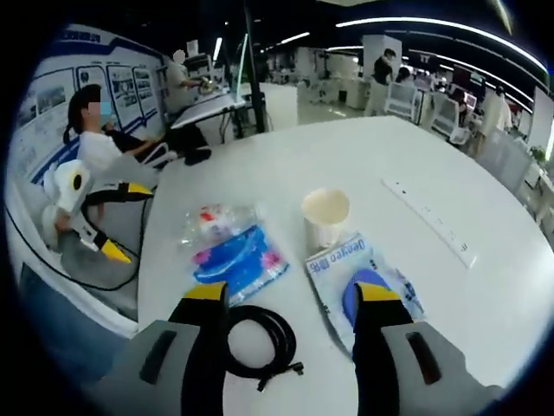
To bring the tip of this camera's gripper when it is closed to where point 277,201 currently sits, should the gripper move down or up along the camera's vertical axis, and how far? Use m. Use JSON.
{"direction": "up", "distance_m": 0.058}

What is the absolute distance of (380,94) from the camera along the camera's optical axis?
2680 millimetres

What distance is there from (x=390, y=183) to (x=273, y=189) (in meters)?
0.284

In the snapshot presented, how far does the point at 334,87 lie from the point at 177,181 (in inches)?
191.97

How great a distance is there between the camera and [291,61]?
404.1 centimetres

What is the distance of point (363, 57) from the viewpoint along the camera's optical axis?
331.3cm

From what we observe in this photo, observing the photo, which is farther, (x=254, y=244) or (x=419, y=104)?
(x=419, y=104)

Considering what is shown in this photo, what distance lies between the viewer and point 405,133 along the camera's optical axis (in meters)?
0.651

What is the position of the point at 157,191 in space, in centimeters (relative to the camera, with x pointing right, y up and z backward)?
(-39.7, 3.5, -46.1)

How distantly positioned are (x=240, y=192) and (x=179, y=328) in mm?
371

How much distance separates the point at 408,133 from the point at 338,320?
2.643ft

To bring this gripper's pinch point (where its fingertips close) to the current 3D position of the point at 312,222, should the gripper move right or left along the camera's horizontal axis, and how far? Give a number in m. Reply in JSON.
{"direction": "right", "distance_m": 0.021}

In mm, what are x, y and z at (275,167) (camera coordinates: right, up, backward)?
(-28, 92, -480)

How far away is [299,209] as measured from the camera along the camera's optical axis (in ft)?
1.170

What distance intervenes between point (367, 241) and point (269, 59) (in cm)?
555.9

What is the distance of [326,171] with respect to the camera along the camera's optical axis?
1.474 feet

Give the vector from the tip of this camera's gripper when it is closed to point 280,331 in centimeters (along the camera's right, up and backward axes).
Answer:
(-1.8, -10.2, -5.6)

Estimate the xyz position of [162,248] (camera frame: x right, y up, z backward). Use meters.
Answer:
(-0.252, -0.093, -0.302)

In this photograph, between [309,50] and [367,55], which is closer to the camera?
[367,55]

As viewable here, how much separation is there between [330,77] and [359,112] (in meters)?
1.489

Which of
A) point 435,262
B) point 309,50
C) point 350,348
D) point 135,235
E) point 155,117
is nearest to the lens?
point 350,348

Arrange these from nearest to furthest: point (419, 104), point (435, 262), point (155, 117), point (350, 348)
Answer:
1. point (350, 348)
2. point (435, 262)
3. point (419, 104)
4. point (155, 117)

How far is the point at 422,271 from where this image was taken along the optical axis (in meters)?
0.222

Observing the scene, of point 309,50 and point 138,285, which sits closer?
point 138,285

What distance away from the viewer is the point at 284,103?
74.00 inches

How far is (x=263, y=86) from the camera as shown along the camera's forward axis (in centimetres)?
218.4

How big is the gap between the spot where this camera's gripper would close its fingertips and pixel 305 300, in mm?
124
